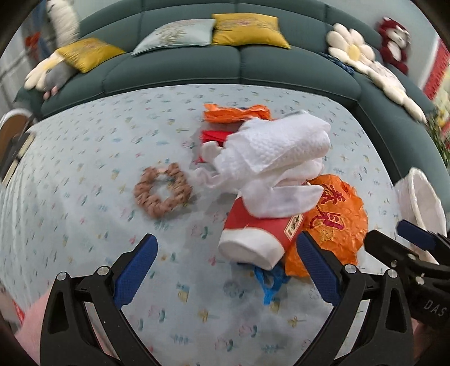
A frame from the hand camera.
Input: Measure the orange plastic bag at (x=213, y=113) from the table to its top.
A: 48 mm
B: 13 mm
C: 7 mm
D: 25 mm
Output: A
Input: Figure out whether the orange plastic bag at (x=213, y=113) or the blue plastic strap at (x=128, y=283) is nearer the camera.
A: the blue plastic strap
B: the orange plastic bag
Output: A
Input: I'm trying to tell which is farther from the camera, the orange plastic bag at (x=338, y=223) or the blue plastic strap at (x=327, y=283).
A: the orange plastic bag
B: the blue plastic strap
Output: A
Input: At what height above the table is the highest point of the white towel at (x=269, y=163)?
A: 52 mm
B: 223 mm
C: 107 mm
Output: C
